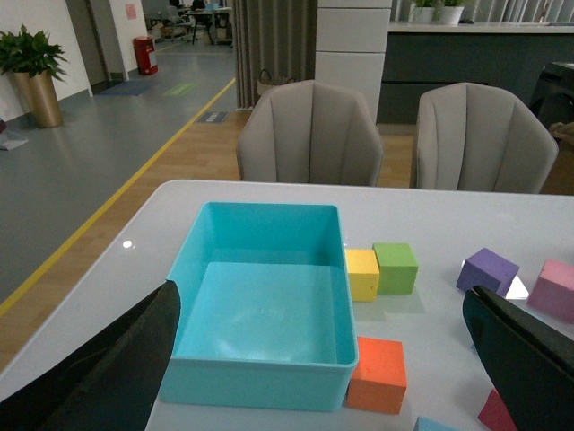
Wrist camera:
How much distance separates the camera from the spot at pixel 230,407 in mm? Number only. 428
Distance of the spot at pixel 180,182 from the lens in mm? Number only. 954
Please determine how far apart the spot at pixel 158,417 and the spot at pixel 337,298 are. Give it in mm. Number only. 274
Which object has the greater depth, the spot at pixel 337,298 or the spot at pixel 352,347? spot at pixel 337,298
Is the spot at pixel 158,417 in front of the spot at pixel 238,250, as seen from the camera? Return a boolean. True
depth of the spot at pixel 456,107
Give it in mm. Number only. 1039
How far is the spot at pixel 180,182 located from the spot at pixel 456,107 in mm? Number only. 815
